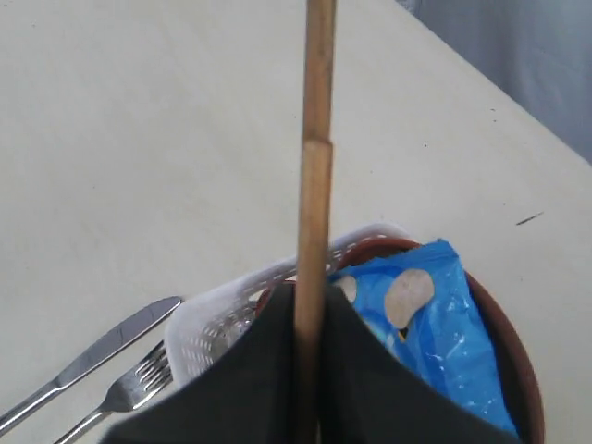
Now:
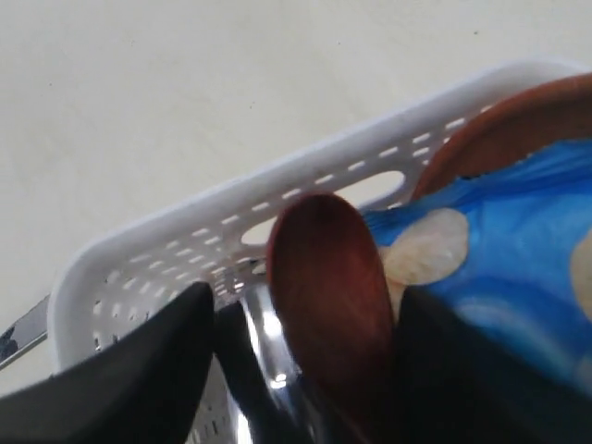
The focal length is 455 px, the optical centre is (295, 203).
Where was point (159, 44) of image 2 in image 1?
[175, 165]
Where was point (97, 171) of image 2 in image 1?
[135, 250]
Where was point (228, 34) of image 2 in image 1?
[222, 162]
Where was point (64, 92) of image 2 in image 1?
[107, 194]
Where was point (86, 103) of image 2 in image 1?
[124, 202]
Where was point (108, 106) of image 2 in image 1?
[141, 206]
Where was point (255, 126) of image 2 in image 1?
[242, 223]
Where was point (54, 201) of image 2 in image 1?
[104, 270]
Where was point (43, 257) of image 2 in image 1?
[99, 308]
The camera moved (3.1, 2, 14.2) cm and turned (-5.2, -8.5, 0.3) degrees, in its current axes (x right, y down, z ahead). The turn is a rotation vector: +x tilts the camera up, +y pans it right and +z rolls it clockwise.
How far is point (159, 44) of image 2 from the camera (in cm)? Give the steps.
Match in image 1: (175, 165)
Lens distortion: small
Without the rotation = (175, 165) rotated by (5.2, 8.5, -0.3) degrees = (244, 125)
Disparity in x = 244 − 159 = 85 px
Pixels from centre = 244 − 295 = -51 px
Depth = (focal length × move right − pixels from centre × move ahead) / disparity = (455 × 3.1 − (-51) × 14.2) / 85 = (1410.5 − (-724.2)) / 85 = 2134.7 / 85 = 25.1 cm
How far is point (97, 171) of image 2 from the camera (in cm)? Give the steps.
Match in image 1: (135, 250)
Lens distortion: small
Without the rotation = (135, 250) rotated by (5.2, 8.5, -0.3) degrees = (208, 208)
Disparity in x = 208 − 97 = 111 px
Pixels from centre = 208 − 295 = -87 px
Depth = (focal length × move right − pixels from centre × move ahead) / disparity = (455 × 3.1 − (-87) × 14.2) / 111 = (1410.5 − (-1235.4)) / 111 = 2645.9 / 111 = 23.8 cm
